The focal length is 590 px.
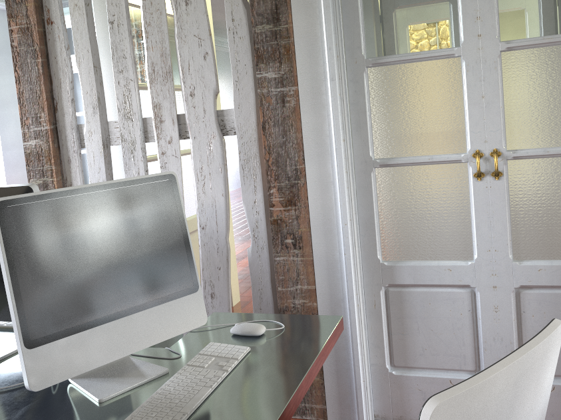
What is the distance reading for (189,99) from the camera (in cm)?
263

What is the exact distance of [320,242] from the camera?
2.51 metres

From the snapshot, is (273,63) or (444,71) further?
(273,63)

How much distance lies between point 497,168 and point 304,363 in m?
1.23

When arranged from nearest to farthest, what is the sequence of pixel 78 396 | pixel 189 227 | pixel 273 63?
pixel 78 396 → pixel 273 63 → pixel 189 227

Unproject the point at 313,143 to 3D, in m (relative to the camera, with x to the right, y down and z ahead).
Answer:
(0.14, -0.28, 2.44)

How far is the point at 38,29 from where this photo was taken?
109 inches

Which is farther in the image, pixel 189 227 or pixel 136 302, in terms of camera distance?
pixel 189 227

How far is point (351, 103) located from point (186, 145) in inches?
70.4

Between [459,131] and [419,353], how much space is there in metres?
0.94

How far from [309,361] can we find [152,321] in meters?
0.40

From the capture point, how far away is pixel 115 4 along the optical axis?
267 cm

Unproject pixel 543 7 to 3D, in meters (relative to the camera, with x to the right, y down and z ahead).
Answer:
(0.96, -0.74, 2.14)

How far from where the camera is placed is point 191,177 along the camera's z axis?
13.1ft

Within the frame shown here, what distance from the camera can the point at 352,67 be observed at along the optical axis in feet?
7.81

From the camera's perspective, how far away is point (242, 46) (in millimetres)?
2509

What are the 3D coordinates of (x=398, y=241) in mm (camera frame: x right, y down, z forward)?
(487, 129, 2467)

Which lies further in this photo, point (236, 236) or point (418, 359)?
point (236, 236)

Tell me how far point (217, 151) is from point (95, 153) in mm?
650

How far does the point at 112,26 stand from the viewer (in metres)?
2.69

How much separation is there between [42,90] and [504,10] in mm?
2114

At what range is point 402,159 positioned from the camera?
94.2 inches

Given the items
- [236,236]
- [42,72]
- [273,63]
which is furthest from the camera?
[236,236]
